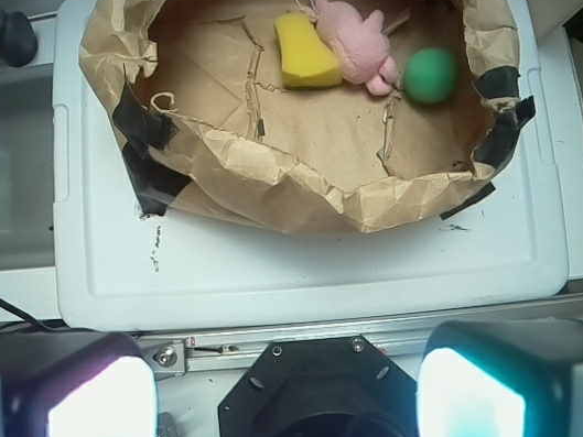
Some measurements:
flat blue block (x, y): not in view
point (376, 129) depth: 0.29 m
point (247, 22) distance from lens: 0.29 m
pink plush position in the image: (354, 40)
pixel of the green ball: (429, 74)
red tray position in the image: red tray not visible
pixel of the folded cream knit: not visible
